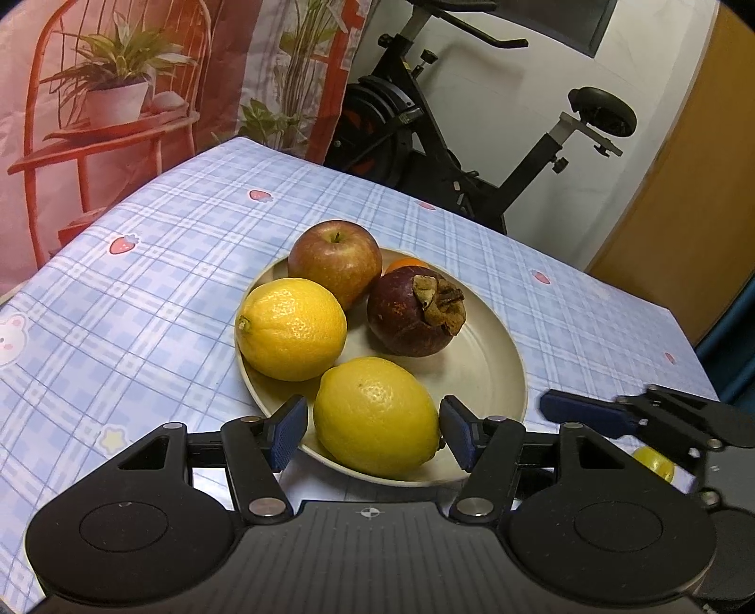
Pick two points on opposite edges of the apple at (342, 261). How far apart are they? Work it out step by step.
Physical size ≈ 5.7 cm
Edges: (300, 236), (375, 281)
Apparent size = √((375 − 300)² + (281 − 236)²) = 87 px
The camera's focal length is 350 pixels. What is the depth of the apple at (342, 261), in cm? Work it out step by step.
Depth = focal length × physical size / apparent size = 350 × 5.7 / 87 = 22.9 cm
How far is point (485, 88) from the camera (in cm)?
107.5
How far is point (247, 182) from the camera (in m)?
0.371
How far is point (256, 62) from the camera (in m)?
0.677
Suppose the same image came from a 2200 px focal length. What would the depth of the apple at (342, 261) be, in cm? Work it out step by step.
Depth = focal length × physical size / apparent size = 2200 × 5.7 / 87 = 144.1 cm
